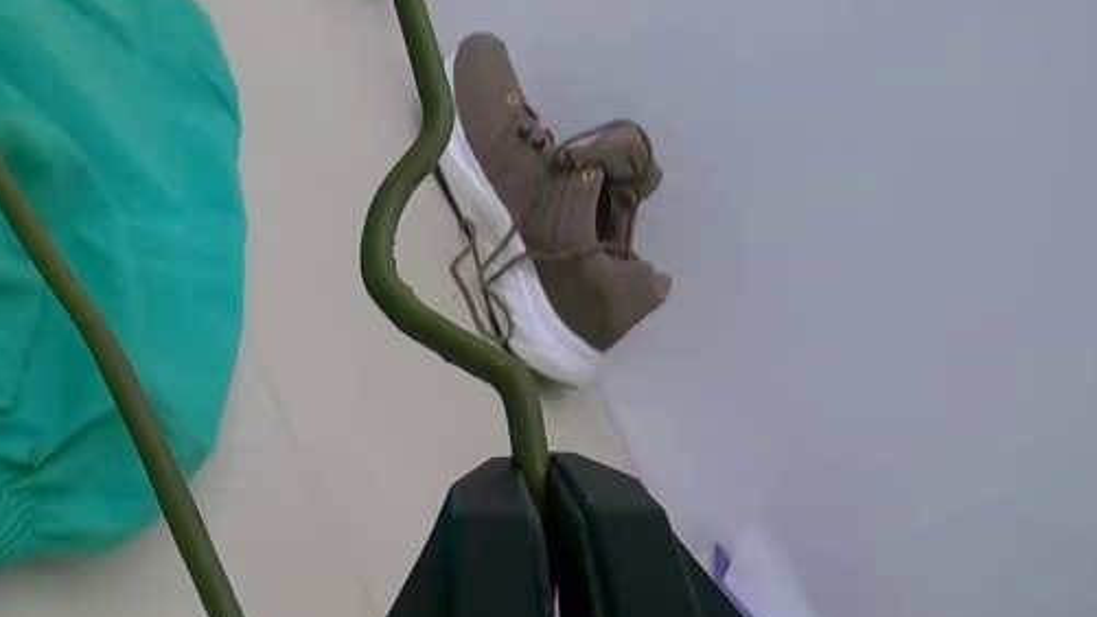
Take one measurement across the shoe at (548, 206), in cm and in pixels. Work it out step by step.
Real size: about 12.3 cm
Edges: (457, 216), (643, 197)
Apparent size = sqrt((643 - 457)^2 + (216 - 197)^2) = 187 px
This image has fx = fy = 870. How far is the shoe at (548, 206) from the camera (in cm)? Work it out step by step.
Depth = focal length * real size / apparent size = 870 * 12.3 / 187 = 57.2 cm
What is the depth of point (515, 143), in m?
0.565
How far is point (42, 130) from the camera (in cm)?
26.1
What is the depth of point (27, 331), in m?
0.229
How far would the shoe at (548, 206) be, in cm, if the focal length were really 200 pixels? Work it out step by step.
Depth = focal length * real size / apparent size = 200 * 12.3 / 187 = 13.2 cm
